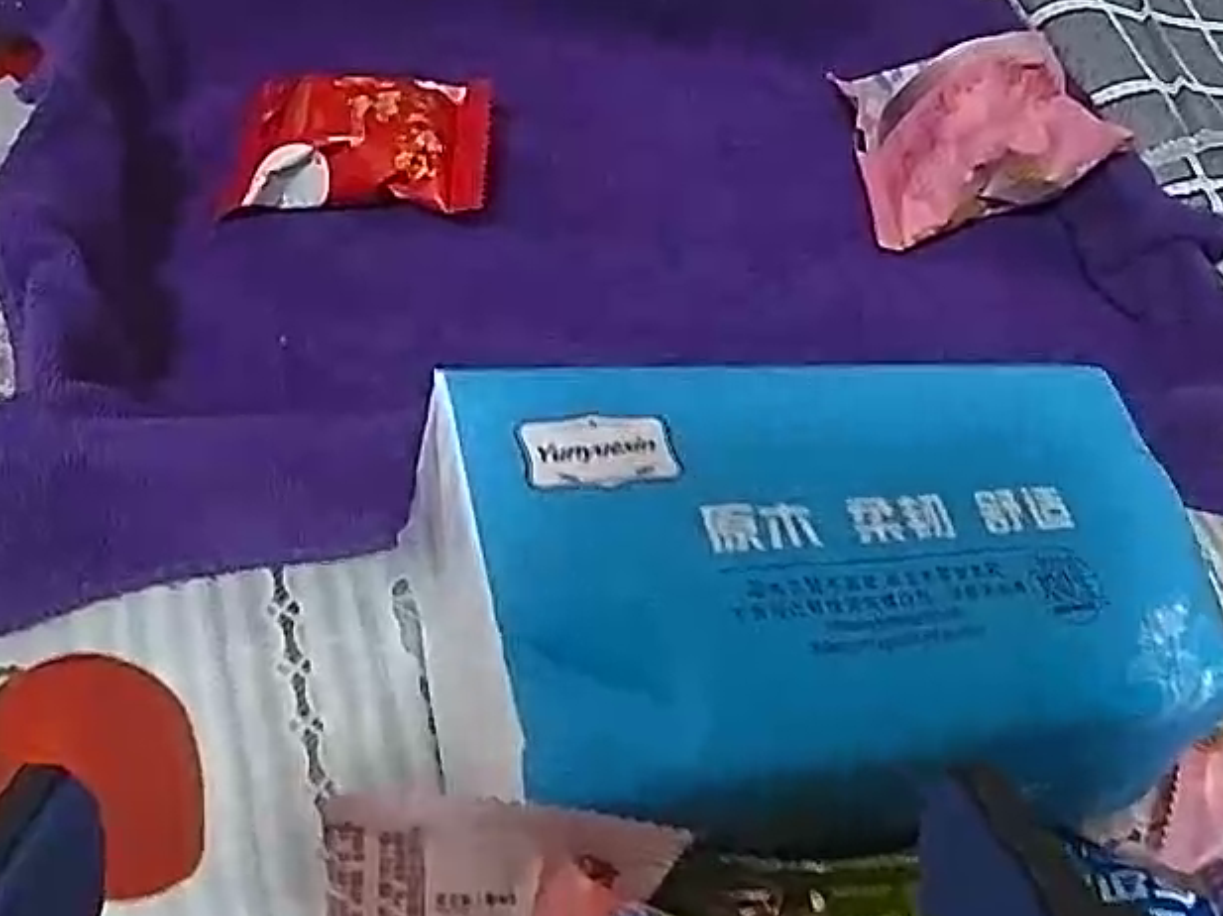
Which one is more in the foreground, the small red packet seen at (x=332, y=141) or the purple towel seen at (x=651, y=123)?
the small red packet
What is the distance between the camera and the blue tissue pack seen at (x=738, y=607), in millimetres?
193 mm
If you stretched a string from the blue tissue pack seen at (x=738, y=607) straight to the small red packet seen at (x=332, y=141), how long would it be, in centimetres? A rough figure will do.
17 cm
